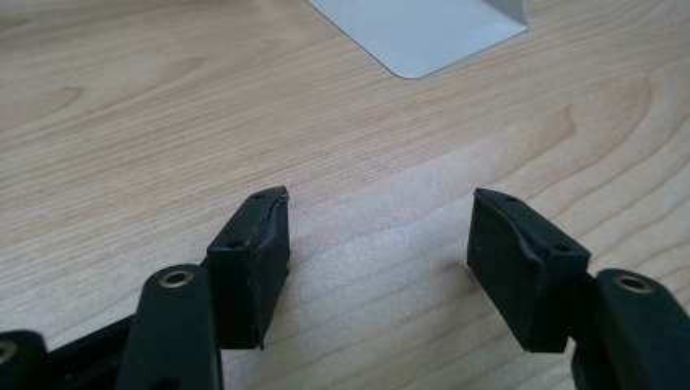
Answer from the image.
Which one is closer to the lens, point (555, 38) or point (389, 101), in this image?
Point (389, 101)

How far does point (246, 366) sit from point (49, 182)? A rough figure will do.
92 millimetres

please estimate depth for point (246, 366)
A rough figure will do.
89 millimetres

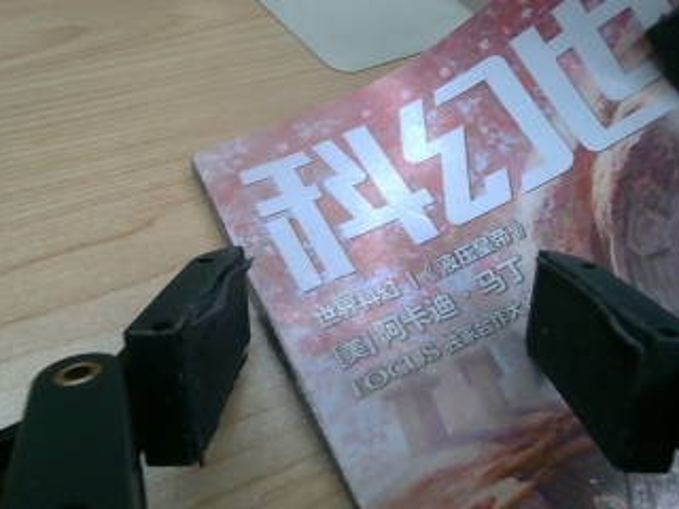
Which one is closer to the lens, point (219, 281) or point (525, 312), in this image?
Point (219, 281)

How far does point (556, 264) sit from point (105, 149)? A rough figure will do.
121 millimetres

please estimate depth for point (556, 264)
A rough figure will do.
85 millimetres

